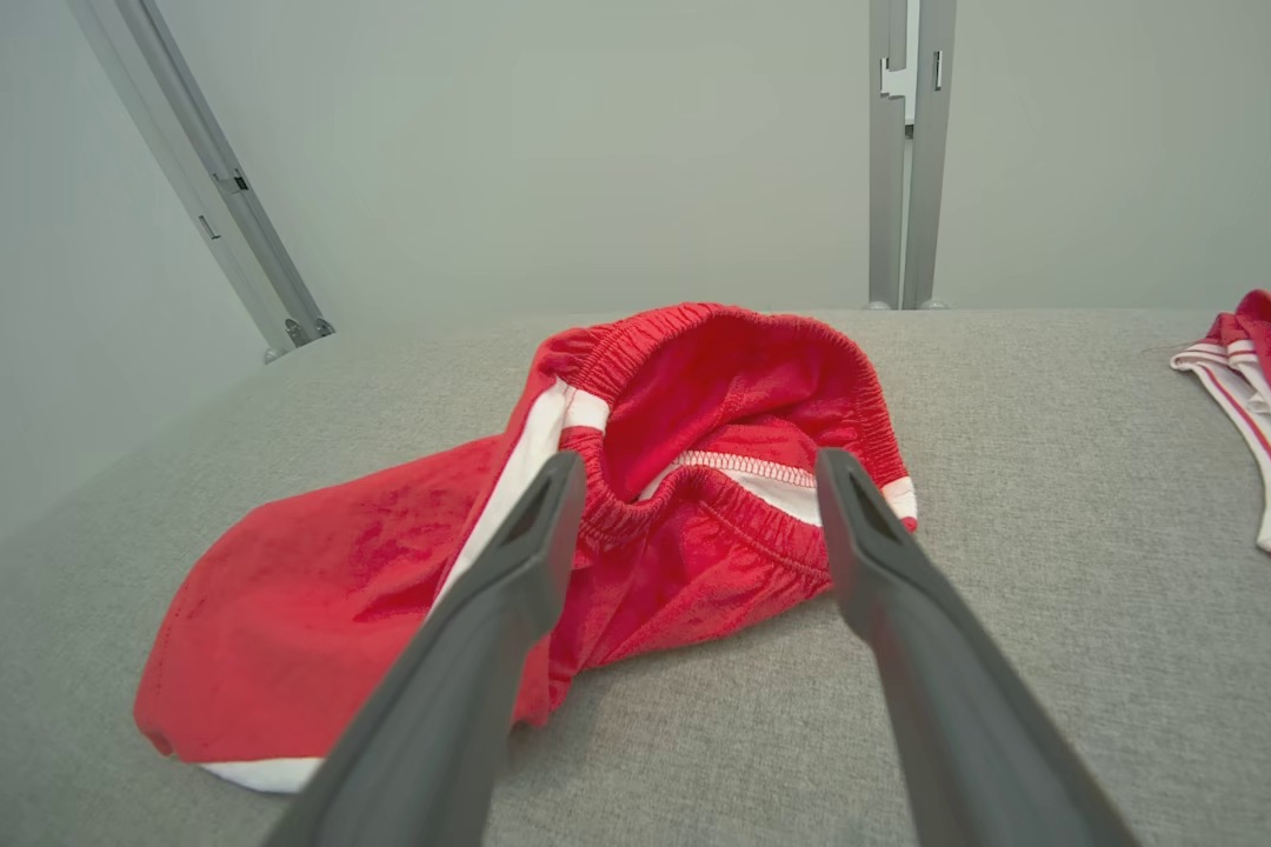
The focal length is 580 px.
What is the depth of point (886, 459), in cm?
24.5
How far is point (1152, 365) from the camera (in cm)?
31.2
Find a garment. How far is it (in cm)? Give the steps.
Pixel: (697, 395)
Opposite edges: (137, 720), (874, 378)
Size in the image = sqrt((874 - 137)^2 + (720 - 378)^2) = 812 px
Real size: about 32.7 cm
Distance = focal length * real size / size in the image = 580 * 32.7 / 812 = 23.4 cm
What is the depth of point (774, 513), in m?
0.21
